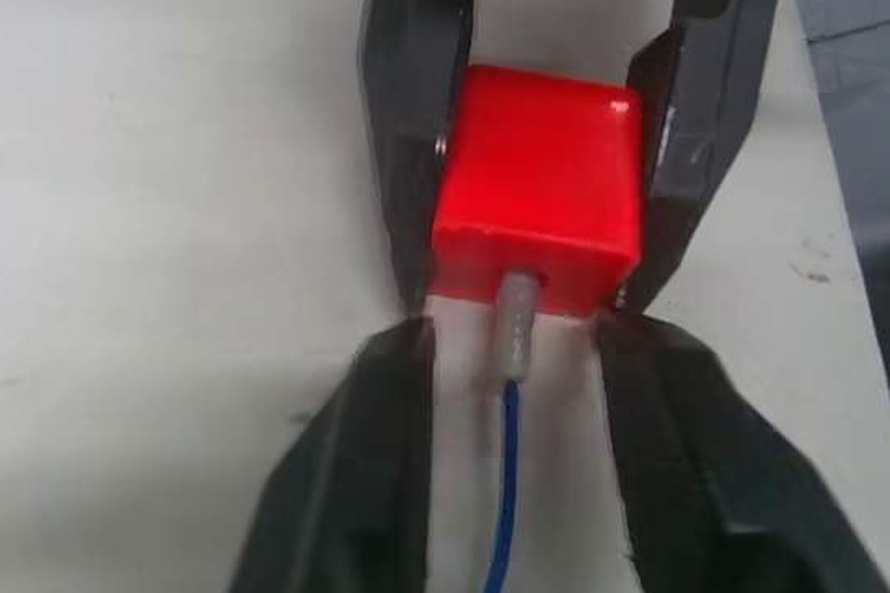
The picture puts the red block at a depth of 0.091 meters.
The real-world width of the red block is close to 0.028 meters.
